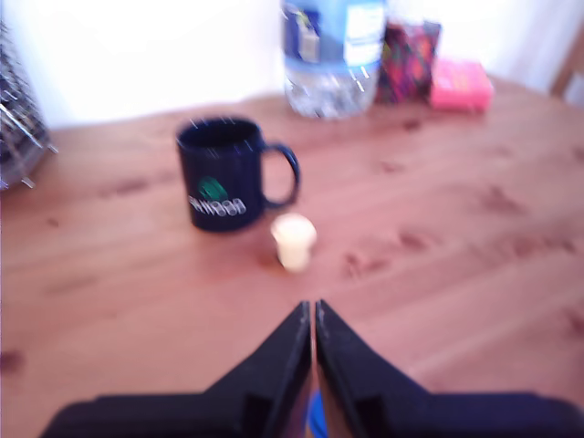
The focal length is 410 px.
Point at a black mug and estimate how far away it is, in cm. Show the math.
Position in the image: (230, 168)
Opposite edges: (184, 180), (296, 160)
Apparent size = √((296 − 184)² + (180 − 160)²) = 114 px
True size ≈ 10.9 cm
Distance = focal length × true size / apparent size = 410 × 10.9 / 114 = 39.2 cm
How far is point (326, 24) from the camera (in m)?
0.555
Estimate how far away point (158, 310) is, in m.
0.339
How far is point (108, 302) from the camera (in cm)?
34.6
